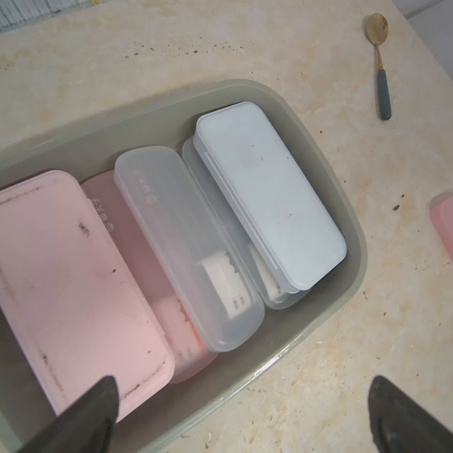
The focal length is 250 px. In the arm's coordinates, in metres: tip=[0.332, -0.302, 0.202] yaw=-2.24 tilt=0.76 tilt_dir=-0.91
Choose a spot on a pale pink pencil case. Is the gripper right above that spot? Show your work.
Pale pink pencil case: pixel (82, 321)
Spot straight below the gripper: (196, 337)
Gap right in the image ≈ -0.096 m
Gap up in the image ≈ 0.016 m
Image right, in the arm's axes = (cos(yaw), sin(yaw)) = (cos(-2.24), sin(-2.24)) = (-0.620, -0.784)
Image up, in the arm's axes = (-sin(yaw), cos(yaw)) = (0.784, -0.620)
Move = gap right × image right + gap up × image up = -0.096 × (-0.620, -0.784) + 0.016 × (0.784, -0.620) = (0.072, 0.065) m
New position = tip + move = (0.332, -0.302) + (0.072, 0.065) = (0.404, -0.237) m
Distance to move = √(0.072² + 0.065²) = 0.097 m
Lined up (within 0.02 m)? 0.097 ≥ 0.02, so no
